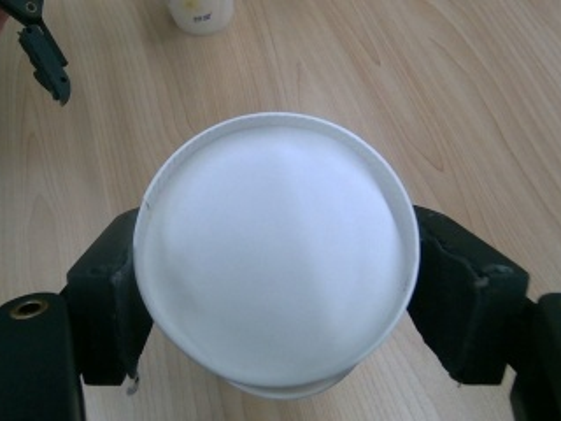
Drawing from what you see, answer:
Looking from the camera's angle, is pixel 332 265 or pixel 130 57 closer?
pixel 332 265

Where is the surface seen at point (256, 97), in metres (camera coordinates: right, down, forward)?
(-0.019, -0.089, 0.298)

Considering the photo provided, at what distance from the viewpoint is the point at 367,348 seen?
72mm

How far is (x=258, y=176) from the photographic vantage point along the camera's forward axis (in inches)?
3.32

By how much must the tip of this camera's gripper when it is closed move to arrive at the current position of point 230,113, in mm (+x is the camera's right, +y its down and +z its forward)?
(-38, -82, 181)

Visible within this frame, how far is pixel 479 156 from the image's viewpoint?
0.274 metres

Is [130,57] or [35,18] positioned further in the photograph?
[130,57]

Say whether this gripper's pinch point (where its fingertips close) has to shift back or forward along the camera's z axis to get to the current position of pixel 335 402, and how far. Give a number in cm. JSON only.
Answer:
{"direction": "forward", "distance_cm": 11.1}

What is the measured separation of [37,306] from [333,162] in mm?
65

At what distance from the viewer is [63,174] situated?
0.281m

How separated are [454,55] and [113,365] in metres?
0.324

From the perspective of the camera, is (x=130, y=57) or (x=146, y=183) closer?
(x=146, y=183)

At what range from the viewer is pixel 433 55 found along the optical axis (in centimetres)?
30.5

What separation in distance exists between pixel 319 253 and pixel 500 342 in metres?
0.036

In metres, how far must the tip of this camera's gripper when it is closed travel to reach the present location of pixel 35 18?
0.176

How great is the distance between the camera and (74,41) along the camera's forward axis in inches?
12.85

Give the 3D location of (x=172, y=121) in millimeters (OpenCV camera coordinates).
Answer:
(-85, -70, 293)

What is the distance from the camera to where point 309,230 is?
81 millimetres

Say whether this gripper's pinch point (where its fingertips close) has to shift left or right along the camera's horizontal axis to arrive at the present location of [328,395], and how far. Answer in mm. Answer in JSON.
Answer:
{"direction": "right", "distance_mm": 29}

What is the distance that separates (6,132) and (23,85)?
4.8 cm

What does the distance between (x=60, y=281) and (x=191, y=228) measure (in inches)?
8.77

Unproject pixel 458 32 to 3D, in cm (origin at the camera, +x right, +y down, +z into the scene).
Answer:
(13.9, -14.0, 31.2)

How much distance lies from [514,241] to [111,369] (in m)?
0.257

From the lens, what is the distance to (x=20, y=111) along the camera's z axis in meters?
0.303

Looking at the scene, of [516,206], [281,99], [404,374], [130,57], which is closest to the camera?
[404,374]

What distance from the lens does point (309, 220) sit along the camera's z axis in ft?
0.268

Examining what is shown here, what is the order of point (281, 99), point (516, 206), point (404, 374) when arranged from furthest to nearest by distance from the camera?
1. point (281, 99)
2. point (516, 206)
3. point (404, 374)
